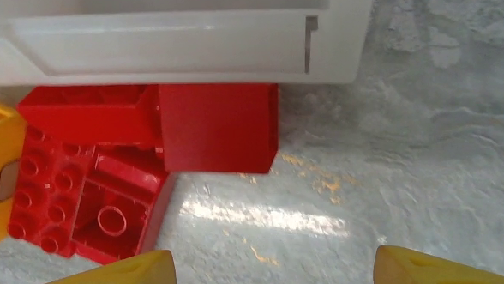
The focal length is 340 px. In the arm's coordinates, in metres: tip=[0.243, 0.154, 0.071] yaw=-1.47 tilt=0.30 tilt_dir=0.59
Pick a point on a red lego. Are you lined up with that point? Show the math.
Red lego: at (219, 127)
Spot straight below the gripper: (292, 195)
Error right in the picture ≈ -0.022 m
Error up in the picture ≈ 0.035 m
Picture right, in the arm's axes = (cos(yaw), sin(yaw)) = (cos(-1.47), sin(-1.47)) = (0.101, -0.995)
Picture up, in the arm's axes = (-sin(yaw), cos(yaw)) = (0.995, 0.101)
Move = error right · picture right + error up · picture up = -0.022 · (0.101, -0.995) + 0.035 · (0.995, 0.101) = (0.033, 0.025) m
Goal = tip + move = (0.243, 0.154) + (0.033, 0.025) = (0.276, 0.179) m
Distance to move = √(0.033² + 0.025²) = 0.041 m
Lined up (within 0.02 m)? 0.041 ≥ 0.02, so no
